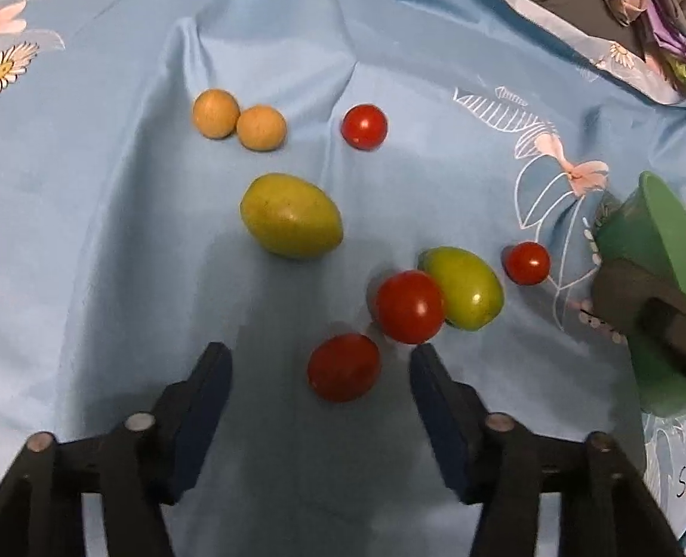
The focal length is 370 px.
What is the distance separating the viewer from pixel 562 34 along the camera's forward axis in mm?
388

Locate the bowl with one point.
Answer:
(678, 250)

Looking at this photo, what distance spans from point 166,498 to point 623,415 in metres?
0.226

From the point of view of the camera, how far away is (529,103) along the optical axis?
0.327 m

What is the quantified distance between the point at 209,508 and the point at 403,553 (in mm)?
78

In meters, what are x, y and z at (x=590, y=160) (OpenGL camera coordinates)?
(0.261, 0.118, -0.306)

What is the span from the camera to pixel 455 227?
0.211 metres

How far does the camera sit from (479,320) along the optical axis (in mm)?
162

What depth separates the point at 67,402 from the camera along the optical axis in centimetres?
8.7

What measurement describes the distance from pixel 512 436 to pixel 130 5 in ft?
1.223

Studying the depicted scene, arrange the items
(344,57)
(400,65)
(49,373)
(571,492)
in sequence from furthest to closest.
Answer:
(400,65) > (344,57) > (49,373) > (571,492)

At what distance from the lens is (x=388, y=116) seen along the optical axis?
0.222 m

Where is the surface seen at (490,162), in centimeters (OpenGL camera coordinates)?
(10.8, 8.3, -24.2)

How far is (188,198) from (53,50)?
0.189m

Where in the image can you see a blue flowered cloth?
[87, 238]

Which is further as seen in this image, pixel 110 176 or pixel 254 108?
pixel 254 108

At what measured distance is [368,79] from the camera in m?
0.212

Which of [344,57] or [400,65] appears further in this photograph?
[400,65]

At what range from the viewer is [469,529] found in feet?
0.415
